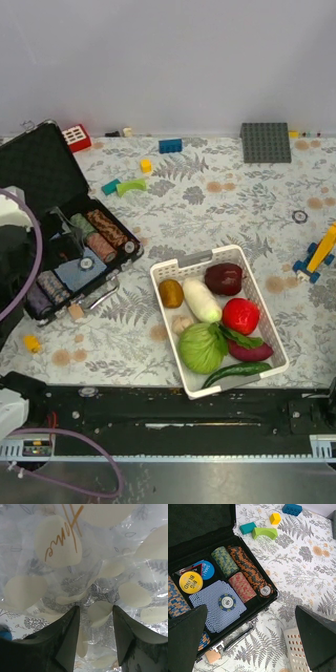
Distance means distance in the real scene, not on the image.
Input: Let me check the distance from the spot at (x=111, y=577) to the spot at (x=0, y=612).
Output: 0.118 m.
Input: distance from the zip-top bag at (x=129, y=553) to the spot at (x=44, y=562)?
Output: 0.071 m.
Input: what is distance of the zip-top bag at (x=129, y=553) to the camera
Output: 0.121 m.
Input: distance camera the spot at (x=128, y=583)
Output: 0.136 m.
Input: Is the spot at (x=44, y=562) or is the spot at (x=86, y=632) the farther one from the camera?
Output: The spot at (x=86, y=632).
Input: For the spot at (x=42, y=605) and the spot at (x=104, y=551), how much farther from the camera is the first?
Output: 0.029 m.
